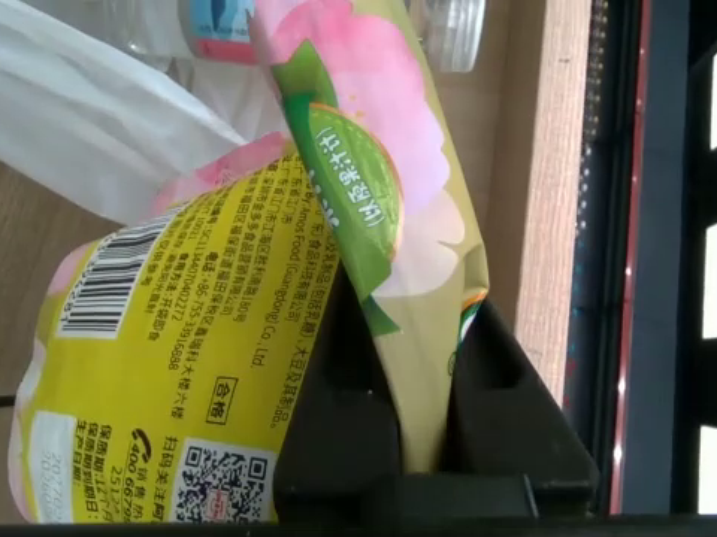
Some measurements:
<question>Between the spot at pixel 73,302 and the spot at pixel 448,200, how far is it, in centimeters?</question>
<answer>10.9 centimeters</answer>
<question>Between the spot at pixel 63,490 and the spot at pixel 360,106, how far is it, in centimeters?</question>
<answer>11.7 centimeters</answer>
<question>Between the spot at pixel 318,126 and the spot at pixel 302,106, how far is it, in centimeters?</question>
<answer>0.4 centimeters</answer>
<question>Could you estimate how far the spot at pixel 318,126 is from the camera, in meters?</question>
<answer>0.068 meters</answer>
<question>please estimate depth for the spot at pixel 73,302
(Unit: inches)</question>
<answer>5.1 inches</answer>
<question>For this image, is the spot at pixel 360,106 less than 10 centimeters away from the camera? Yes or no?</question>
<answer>Yes</answer>
